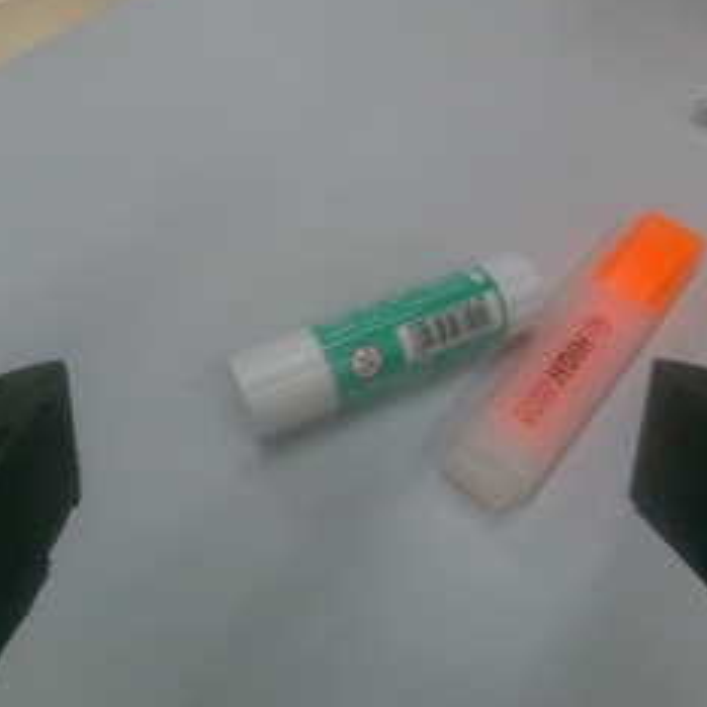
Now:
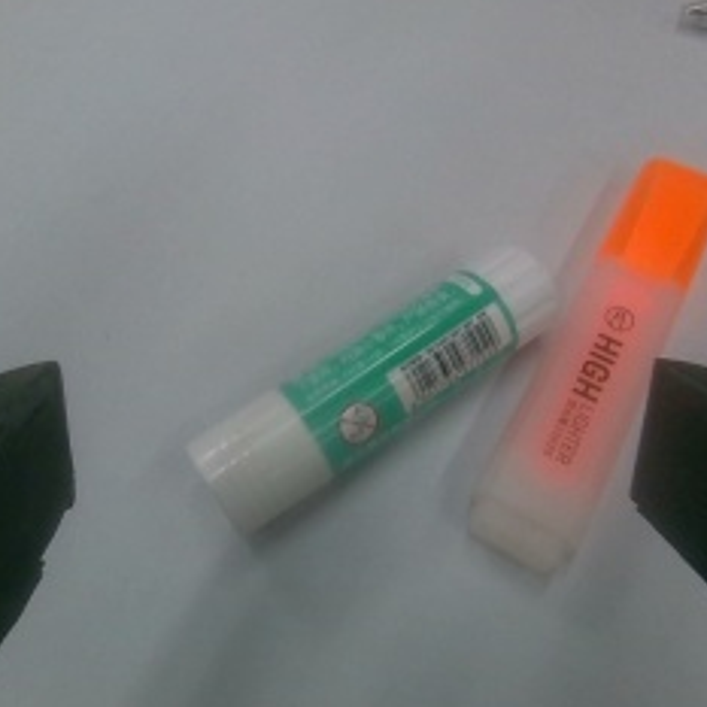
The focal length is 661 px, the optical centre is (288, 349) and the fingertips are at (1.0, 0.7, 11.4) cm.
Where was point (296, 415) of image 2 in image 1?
[319, 348]
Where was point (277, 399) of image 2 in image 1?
[306, 334]
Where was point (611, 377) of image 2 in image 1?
[580, 367]
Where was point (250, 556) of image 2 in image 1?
[259, 460]
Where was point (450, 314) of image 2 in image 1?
[455, 292]
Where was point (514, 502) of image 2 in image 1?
[481, 446]
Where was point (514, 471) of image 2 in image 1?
[486, 424]
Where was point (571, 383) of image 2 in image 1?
[546, 367]
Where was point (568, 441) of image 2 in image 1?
[536, 408]
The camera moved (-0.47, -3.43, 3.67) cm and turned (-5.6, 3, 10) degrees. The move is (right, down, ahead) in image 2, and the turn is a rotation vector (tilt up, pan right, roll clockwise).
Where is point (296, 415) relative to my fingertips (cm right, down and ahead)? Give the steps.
Match in image 1: (319, 348)
Lens distortion: small
Without the rotation = (319, 348) rotated by (5.6, -3, -10) degrees = (278, 281)
Disparity in y = 281 − 415 = -134 px
Pixels from centre = 281 − 349 = -68 px
Depth = (focal length × move down − pixels from centre × move ahead) ÷ disparity = (661 × (-3.43) − (-68) × 3.67) ÷ (-134) = (-2267.23 − (-249.56)) ÷ (-134) = -2017.67 ÷ (-134) = 15.1 cm
Right of the camera = (x − centre x) × depth ÷ focal length = (296 − 288) × 15.1 ÷ 661 = 0.2 cm
Down from the camera = (y − centre y) × depth ÷ focal length = (415 − 349) × 15.1 ÷ 661 = 1.5 cm
Offset = (right, down, depth) − fingertips = (0.2, 1.5, 15.1) − (1.0, 0.7, 11.4) = (-0.8, 0.8, 3.7) cm
Between the fingers? no
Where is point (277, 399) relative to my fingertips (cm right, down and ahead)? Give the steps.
Match in image 1: (306, 334)
Lens distortion: small
Without the rotation = (306, 334) rotated by (5.6, -3, -10) degrees = (263, 269)
Disparity in y = 269 − 399 = -130 px
Pixels from centre = 269 − 349 = -80 px
Depth = (focal length × move down − pixels from centre × move ahead) ÷ disparity = (661 × (-3.43) − (-80) × 3.67) ÷ (-130) = (-2267.23 − (-293.6)) ÷ (-130) = -1973.63 ÷ (-130) = 15.2 cm
Right of the camera = (x − centre x) × depth ÷ focal length = (277 − 288) × 15.2 ÷ 661 = -0.3 cm
Down from the camera = (y − centre y) × depth ÷ focal length = (399 − 349) × 15.2 ÷ 661 = 1.1 cm
Offset = (right, down, depth) − fingertips = (-0.3, 1.1, 15.2) − (1.0, 0.7, 11.4) = (-1.3, 0.4, 3.8) cm
Between the fingers? no
